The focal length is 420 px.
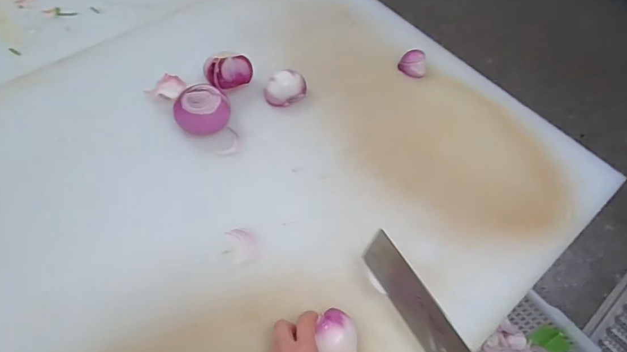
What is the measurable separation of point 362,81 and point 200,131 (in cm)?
28.8

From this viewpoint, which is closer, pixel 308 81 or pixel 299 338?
pixel 299 338

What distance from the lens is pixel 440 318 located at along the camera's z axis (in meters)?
0.429

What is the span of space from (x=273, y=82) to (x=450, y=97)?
11.96 inches

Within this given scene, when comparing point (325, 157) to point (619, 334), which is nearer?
point (325, 157)

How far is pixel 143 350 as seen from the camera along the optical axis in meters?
0.530

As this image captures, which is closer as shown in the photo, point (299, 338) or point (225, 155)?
point (299, 338)

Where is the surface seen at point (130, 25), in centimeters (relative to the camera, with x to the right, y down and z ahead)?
(-34.0, -28.2, 81.9)

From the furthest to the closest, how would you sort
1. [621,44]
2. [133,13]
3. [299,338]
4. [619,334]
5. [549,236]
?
[621,44], [619,334], [133,13], [549,236], [299,338]

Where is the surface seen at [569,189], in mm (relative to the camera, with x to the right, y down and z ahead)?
(385, 20, 605)

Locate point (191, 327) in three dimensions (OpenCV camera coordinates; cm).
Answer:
(-15.3, 19.3, 54.5)

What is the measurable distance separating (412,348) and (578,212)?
0.323 metres

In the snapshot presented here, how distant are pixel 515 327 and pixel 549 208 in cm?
46.3

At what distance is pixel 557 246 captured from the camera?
0.574 metres

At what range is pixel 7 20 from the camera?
32.41 inches

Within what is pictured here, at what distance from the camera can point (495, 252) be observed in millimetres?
594

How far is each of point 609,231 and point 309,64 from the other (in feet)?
4.117

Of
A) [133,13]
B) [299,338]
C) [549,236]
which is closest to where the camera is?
[299,338]

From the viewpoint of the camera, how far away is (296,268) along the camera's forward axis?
581 mm

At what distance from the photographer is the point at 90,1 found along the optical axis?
0.866 metres

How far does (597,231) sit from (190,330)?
1.381m

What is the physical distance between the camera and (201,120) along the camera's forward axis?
64.4 centimetres

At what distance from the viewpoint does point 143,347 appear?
1.743 feet
